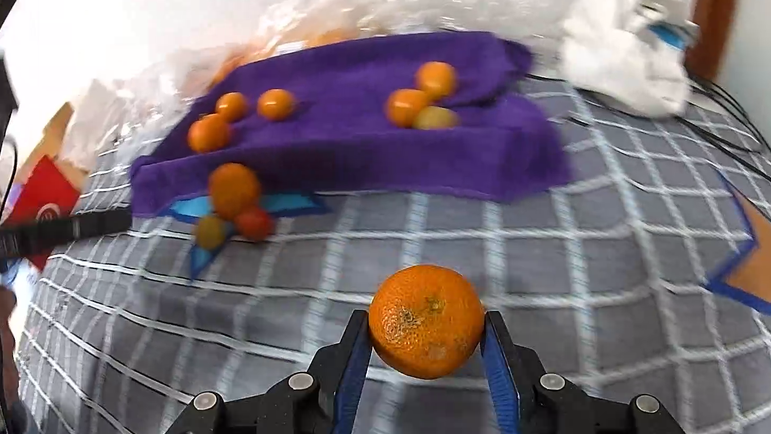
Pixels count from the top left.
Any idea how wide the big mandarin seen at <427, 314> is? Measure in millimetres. 38 mm
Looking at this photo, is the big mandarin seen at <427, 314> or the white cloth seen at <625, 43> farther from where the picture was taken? The white cloth
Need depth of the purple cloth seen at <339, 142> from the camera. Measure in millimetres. 187 mm
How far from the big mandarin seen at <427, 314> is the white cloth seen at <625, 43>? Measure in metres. 0.273 m
